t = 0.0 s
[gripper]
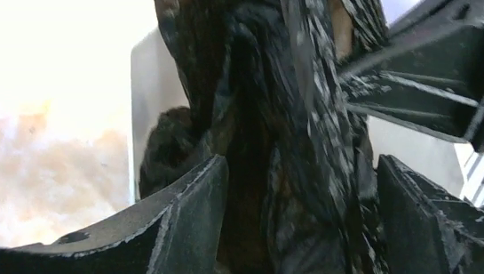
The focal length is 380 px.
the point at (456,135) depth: 0.180 metres
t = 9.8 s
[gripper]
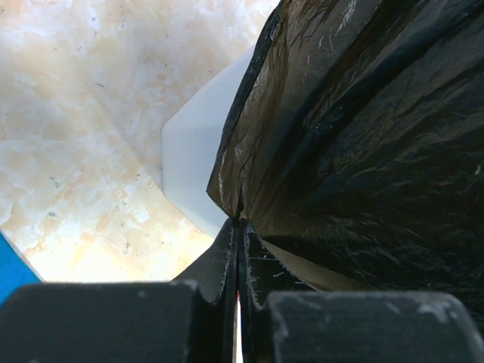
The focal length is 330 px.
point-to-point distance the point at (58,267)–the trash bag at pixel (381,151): 0.268 metres
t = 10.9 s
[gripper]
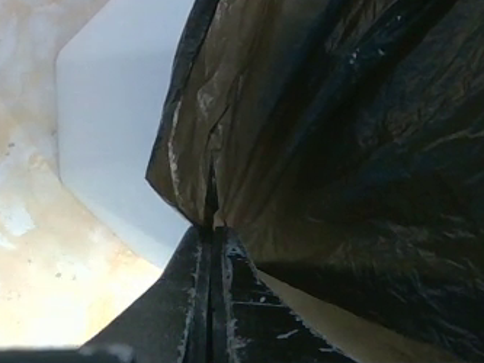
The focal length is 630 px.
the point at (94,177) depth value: 0.296 metres
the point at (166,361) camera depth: 0.072 metres
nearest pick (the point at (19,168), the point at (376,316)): The point at (376,316)
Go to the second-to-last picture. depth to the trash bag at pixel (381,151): 0.093 metres
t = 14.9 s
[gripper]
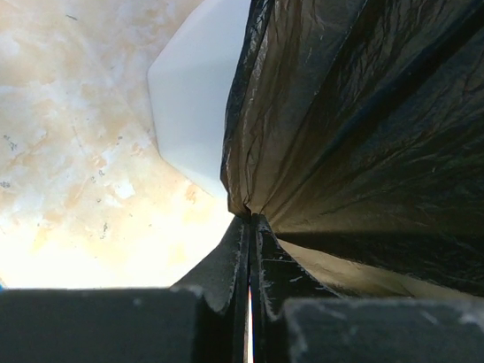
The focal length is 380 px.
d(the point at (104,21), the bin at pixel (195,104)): 0.095 metres
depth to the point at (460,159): 0.084 metres
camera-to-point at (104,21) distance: 0.263 metres
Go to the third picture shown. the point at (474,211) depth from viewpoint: 0.095 metres
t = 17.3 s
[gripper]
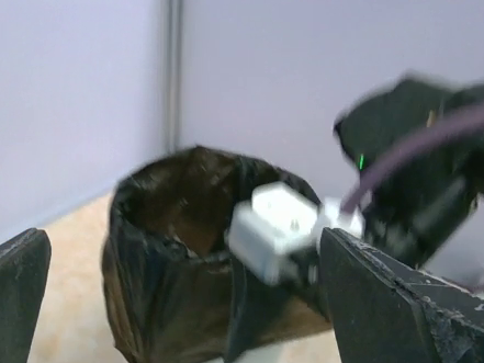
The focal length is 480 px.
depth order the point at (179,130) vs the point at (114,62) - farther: The point at (179,130)
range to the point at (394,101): 0.295 metres
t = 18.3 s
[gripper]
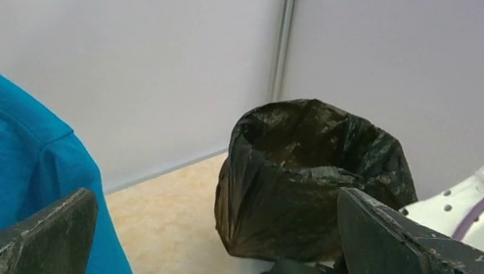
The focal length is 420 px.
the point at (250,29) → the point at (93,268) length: 0.839 metres
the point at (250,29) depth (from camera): 1.032 metres
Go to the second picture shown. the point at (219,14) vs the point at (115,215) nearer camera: The point at (115,215)
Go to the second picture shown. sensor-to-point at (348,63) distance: 0.098 metres
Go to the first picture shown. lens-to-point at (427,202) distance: 0.091 metres
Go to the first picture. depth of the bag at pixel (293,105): 0.164 metres
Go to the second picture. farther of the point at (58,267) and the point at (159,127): The point at (159,127)
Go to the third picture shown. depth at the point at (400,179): 0.102 metres
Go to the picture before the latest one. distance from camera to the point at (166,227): 0.575 metres
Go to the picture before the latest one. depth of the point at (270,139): 1.049 metres
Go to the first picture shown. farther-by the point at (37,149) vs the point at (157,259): 0.367 metres
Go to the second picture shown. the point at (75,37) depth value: 0.269 metres
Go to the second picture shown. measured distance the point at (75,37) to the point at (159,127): 0.101 metres
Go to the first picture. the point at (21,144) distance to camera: 0.449 metres
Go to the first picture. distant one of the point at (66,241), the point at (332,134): The point at (332,134)
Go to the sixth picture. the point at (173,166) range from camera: 1.004 metres
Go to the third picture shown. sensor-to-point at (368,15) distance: 0.104 metres
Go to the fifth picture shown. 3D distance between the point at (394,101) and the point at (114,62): 0.777 metres
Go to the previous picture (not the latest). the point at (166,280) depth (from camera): 0.409 metres
